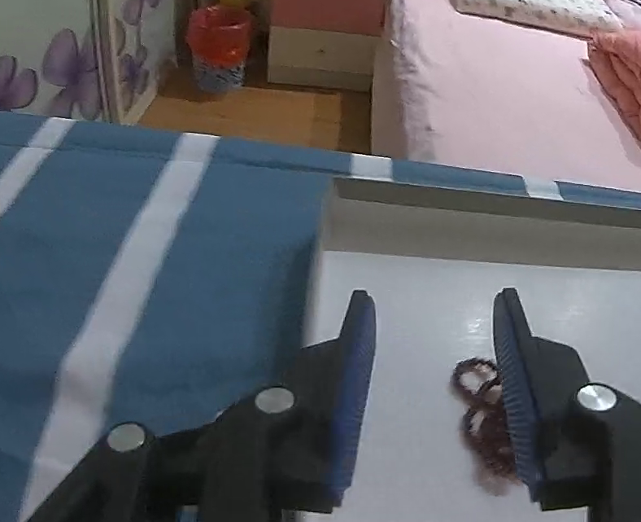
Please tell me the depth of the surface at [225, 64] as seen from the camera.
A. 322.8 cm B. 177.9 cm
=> B.
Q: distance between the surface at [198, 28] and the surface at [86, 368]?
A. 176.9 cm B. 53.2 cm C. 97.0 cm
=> A.
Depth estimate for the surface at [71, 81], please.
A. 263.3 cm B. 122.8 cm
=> B.
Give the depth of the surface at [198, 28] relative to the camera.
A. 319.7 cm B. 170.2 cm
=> B.
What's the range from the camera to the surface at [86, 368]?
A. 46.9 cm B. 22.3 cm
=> B.
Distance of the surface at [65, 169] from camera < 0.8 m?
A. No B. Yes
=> B.
